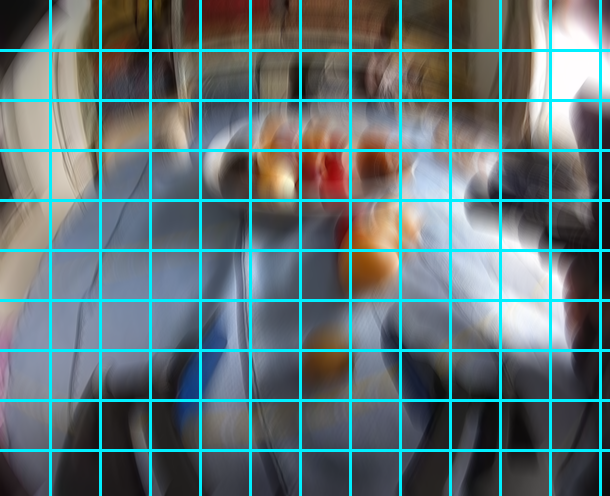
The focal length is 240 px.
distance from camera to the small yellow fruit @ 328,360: 106 millimetres
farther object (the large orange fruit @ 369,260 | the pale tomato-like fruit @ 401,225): The pale tomato-like fruit
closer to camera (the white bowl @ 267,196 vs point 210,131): The white bowl @ 267,196
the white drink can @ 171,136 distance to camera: 300 millimetres
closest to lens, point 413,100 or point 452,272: Point 452,272
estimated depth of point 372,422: 100 millimetres
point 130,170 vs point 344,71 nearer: Point 130,170
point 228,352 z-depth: 128 millimetres
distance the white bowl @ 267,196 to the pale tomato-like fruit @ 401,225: 107 millimetres
